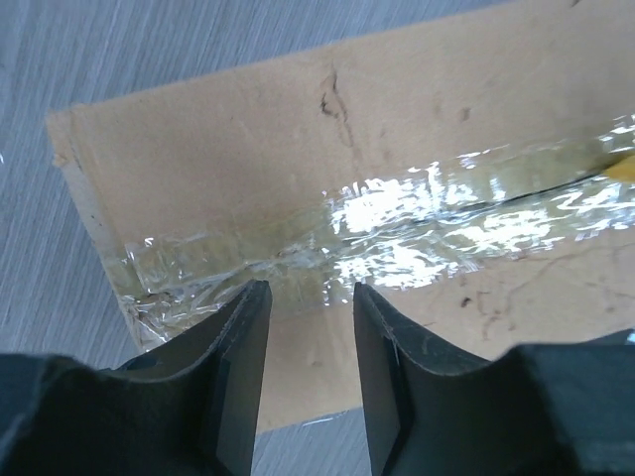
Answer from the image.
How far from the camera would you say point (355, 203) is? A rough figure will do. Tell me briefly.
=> Roughly 17 centimeters.
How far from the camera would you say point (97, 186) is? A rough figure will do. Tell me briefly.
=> Roughly 16 centimeters.
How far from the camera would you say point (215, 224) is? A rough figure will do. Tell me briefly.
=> Roughly 16 centimeters.
